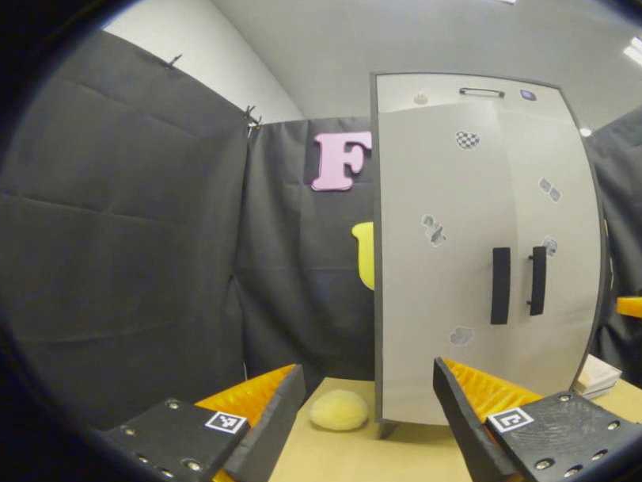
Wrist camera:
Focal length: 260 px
(1) So how far is the white cabinet at (446, 210) from the yellow fluffy ball at (339, 410) in centimeters?
Solution: 70.9 centimeters.
(2) Would you say the white cabinet at (446, 210) lies more than 20 centimeters from where the camera is?
Solution: Yes.
(3) Please report the distance between the lens and point (271, 238). (Unit: centimeters)
Solution: 111.9 centimeters.
